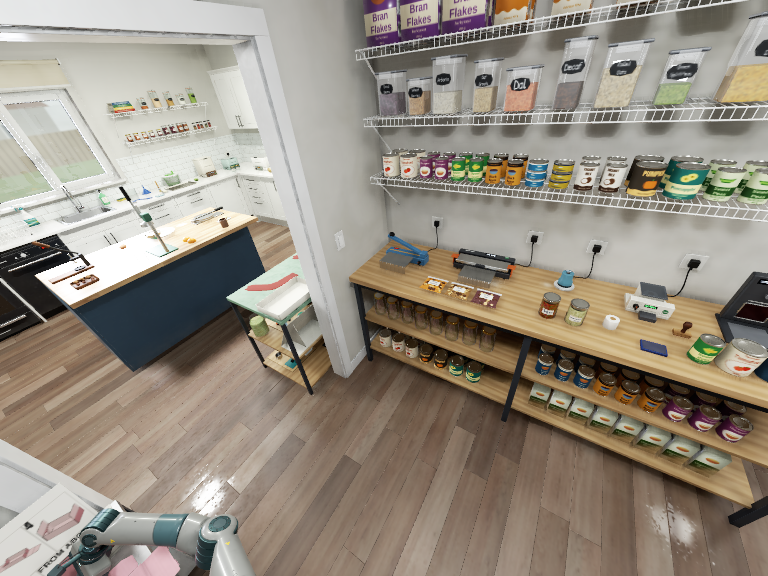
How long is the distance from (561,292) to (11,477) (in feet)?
7.588

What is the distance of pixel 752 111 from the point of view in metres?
1.083

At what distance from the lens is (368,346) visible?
2366 millimetres

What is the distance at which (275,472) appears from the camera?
6.026ft

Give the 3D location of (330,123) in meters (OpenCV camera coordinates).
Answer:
(-0.290, -0.892, 1.546)

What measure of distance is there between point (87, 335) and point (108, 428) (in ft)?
5.161

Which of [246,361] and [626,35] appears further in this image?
[246,361]

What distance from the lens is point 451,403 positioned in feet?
6.911

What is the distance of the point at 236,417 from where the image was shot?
2.174 m

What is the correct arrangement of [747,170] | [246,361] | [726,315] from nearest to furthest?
[747,170] < [726,315] < [246,361]

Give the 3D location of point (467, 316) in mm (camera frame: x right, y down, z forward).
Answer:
(464, 159, 1585)

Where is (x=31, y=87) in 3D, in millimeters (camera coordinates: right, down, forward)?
(-3994, -2272, 3228)

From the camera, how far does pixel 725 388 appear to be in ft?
3.594

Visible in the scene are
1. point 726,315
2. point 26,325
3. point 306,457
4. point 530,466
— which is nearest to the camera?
point 726,315

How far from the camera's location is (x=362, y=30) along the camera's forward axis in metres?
1.572

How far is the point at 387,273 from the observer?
194.8 centimetres

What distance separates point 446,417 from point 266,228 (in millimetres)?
4459

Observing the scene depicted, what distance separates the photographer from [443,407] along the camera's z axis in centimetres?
208.7

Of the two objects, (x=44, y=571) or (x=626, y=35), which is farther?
(x=626, y=35)

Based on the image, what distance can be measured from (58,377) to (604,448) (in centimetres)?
452.0

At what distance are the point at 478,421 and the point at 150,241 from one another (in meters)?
3.317

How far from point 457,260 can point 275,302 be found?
4.148 ft

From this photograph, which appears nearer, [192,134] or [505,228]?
[505,228]
